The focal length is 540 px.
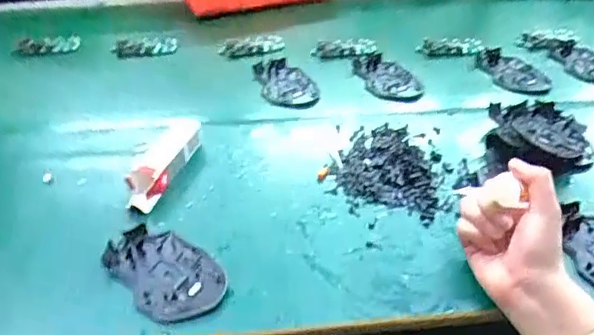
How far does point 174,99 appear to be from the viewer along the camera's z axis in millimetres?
952

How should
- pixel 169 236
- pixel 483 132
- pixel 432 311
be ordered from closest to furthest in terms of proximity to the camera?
1. pixel 432 311
2. pixel 169 236
3. pixel 483 132

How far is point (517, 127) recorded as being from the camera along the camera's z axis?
59.8cm

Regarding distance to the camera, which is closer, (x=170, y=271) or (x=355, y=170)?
(x=170, y=271)

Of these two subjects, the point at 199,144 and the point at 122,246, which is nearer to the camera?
the point at 122,246

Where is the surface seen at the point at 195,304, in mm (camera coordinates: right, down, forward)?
(-85, 115, 453)

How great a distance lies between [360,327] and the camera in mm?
441

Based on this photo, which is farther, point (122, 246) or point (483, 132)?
point (483, 132)

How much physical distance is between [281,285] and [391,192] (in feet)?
0.515

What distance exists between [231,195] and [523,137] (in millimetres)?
321

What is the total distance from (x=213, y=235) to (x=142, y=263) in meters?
0.071

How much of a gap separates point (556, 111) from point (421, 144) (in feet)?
0.555

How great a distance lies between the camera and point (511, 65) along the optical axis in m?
0.764

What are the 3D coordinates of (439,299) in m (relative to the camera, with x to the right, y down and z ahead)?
(0.122, 0.113, 0.460)

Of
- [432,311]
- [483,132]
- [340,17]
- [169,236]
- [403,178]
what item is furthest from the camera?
[340,17]

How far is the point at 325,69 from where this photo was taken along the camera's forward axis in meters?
0.761

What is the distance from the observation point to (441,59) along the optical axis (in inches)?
31.02

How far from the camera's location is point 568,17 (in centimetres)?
93.0

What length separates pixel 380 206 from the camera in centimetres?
54.6

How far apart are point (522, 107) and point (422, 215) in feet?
0.735

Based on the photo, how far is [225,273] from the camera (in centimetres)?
47.9

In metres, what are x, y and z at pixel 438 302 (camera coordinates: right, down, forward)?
(0.120, 0.114, 0.458)

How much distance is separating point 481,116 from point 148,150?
0.405m
